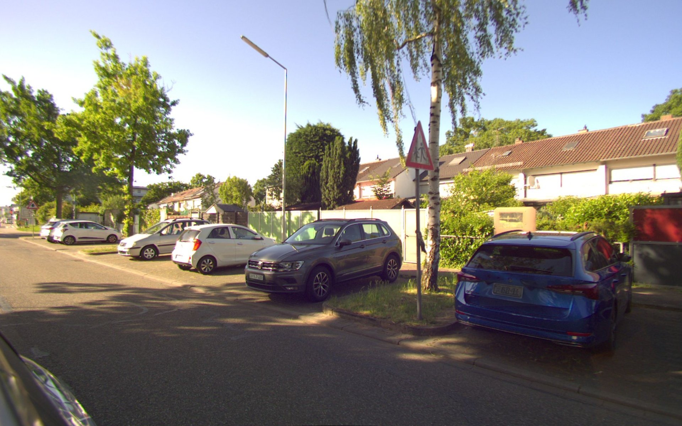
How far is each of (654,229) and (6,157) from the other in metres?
43.9

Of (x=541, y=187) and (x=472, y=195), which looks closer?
(x=472, y=195)

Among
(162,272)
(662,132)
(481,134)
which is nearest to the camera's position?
(162,272)

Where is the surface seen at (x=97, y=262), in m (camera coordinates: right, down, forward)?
(-9.37, 1.95, 13.95)

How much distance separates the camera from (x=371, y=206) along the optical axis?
14018 mm

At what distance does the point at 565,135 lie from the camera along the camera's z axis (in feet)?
93.1

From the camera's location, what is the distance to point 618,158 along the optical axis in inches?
865

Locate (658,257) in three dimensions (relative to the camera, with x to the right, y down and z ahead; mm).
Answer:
(7260, 989, 7961)

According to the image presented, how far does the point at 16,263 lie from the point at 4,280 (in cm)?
499

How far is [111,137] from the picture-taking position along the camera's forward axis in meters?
17.0

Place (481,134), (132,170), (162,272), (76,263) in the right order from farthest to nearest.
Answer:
(481,134), (132,170), (76,263), (162,272)

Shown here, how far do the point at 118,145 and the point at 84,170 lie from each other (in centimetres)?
1830

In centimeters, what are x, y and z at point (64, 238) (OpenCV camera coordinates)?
(-1698, 162, 2216)

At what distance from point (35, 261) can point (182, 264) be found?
23.8 ft

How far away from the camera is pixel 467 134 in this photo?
168ft

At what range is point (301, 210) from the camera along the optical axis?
17270 mm

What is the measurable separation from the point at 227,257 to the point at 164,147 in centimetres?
1047

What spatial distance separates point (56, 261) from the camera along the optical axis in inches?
557

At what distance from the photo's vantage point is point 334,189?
51.5 feet

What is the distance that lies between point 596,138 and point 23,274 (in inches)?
1276

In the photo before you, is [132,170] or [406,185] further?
[406,185]

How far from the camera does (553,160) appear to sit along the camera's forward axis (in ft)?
82.1

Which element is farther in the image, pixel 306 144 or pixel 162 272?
pixel 306 144
